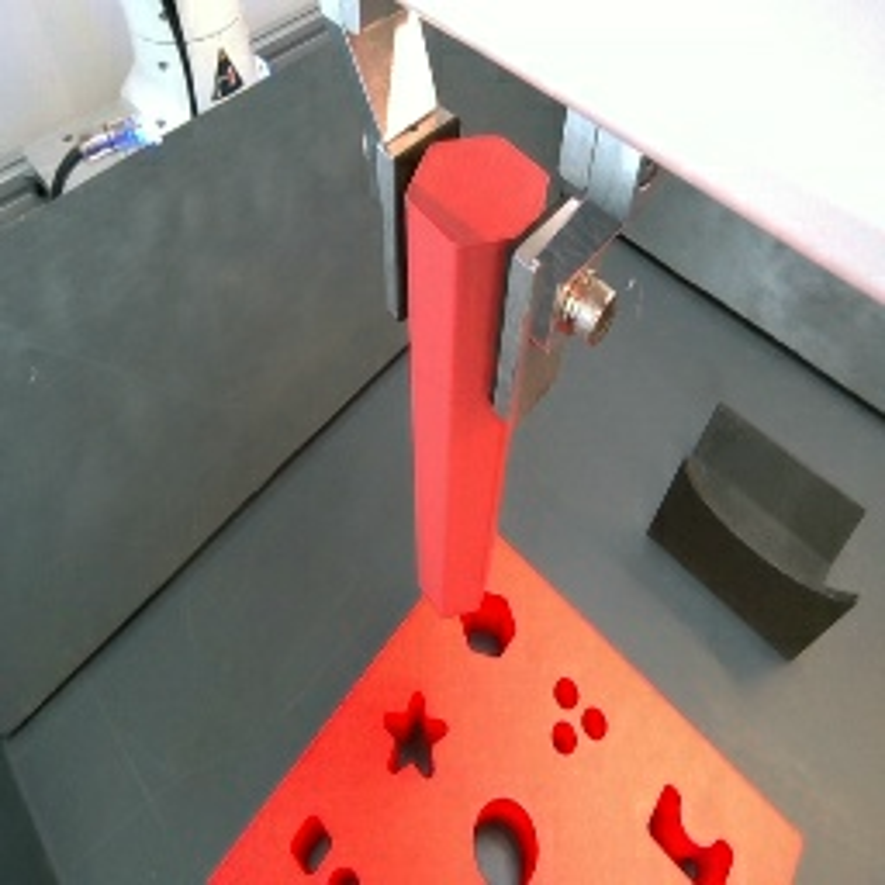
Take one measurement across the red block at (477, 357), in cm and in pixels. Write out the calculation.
Physical span ≈ 15.1 cm
Edges: (477, 140), (477, 603)
Span in pixels = 603 - 140 = 463 px
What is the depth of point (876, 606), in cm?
41.2
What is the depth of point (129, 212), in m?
0.39
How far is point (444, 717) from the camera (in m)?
0.32
